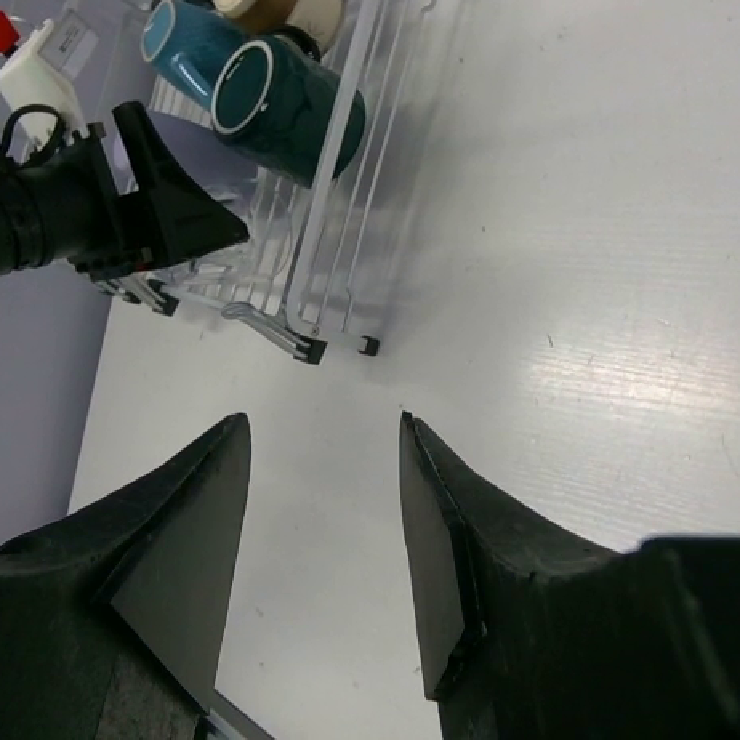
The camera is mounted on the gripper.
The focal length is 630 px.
Of the tan cup and the dark teal mug, the one with less distance to the fingertips is the dark teal mug.
In the pointing direction, the distance still to close between the jaws and the rack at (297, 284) is 9.0 inches.
The horizontal offset in the image from the tool tip to the rack is 1.1 inches left.
